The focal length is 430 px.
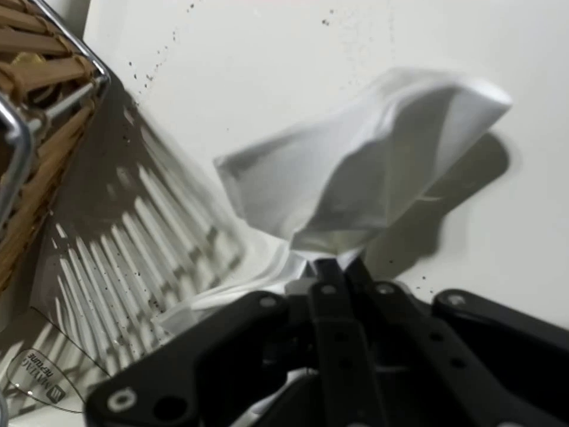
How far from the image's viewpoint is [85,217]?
0.262 m

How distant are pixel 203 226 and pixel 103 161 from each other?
0.235 ft

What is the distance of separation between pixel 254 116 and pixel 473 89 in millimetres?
92

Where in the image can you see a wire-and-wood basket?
(19,133)

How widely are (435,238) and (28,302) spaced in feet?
0.993

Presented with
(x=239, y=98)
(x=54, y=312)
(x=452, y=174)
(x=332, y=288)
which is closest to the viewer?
(x=332, y=288)

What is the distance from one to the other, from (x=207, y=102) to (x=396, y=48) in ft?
0.284

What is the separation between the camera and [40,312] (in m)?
0.320

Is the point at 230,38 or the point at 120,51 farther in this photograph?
the point at 120,51

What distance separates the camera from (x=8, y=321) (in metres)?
0.337

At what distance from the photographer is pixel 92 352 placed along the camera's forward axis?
308 millimetres

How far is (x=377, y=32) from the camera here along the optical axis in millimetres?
162

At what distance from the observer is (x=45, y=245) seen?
0.290m

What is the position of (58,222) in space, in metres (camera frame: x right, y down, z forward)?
(-0.148, 0.006, 0.275)

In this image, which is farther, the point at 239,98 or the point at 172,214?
the point at 172,214

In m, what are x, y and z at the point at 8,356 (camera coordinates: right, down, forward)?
(-0.198, 0.102, 0.298)

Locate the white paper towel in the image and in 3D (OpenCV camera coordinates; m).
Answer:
(377, 160), at (0.029, -0.016, 0.137)

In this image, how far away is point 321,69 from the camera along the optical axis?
6.89 inches

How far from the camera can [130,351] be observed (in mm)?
290
